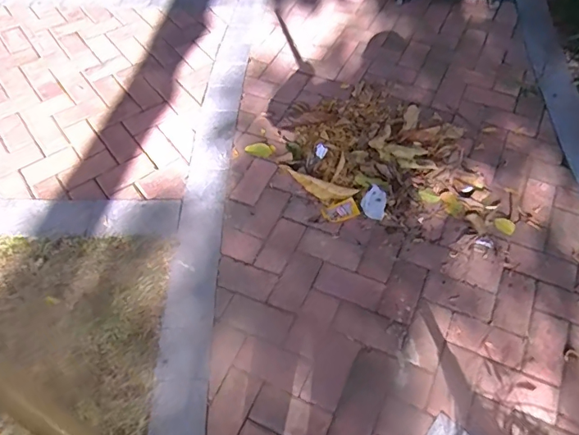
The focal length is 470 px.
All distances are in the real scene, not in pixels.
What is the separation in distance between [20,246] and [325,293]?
96.5 cm

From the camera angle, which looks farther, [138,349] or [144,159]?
[144,159]

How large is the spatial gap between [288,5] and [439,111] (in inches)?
41.81

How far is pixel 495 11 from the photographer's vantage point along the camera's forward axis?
2205 millimetres

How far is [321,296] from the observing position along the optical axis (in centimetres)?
137.3

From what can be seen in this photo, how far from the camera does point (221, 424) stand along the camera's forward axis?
1.181 meters

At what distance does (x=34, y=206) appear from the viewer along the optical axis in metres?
1.537

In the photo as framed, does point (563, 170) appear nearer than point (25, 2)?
Yes

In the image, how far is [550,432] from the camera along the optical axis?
3.727ft

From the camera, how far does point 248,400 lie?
47.51 inches

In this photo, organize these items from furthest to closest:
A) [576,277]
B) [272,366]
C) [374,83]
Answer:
[374,83] > [576,277] > [272,366]

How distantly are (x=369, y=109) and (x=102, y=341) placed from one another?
123.4 cm

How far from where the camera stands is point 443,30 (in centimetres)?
214.3

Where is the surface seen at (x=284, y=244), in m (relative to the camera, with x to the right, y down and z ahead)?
(-0.017, 0.084, 1.474)

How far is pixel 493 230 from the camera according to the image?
147.5cm

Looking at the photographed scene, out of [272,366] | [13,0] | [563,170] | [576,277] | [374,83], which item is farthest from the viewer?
[13,0]

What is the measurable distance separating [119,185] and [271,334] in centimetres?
76.0

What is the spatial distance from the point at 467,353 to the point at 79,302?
1.124 meters

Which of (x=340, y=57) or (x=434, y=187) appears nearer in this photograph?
(x=434, y=187)

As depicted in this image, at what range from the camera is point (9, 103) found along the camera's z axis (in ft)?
5.781

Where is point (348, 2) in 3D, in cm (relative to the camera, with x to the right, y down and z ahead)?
(30.1, -108.8, 235.4)

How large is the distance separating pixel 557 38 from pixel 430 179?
3.707 ft

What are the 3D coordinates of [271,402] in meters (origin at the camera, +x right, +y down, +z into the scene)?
(-0.048, 0.477, 1.202)
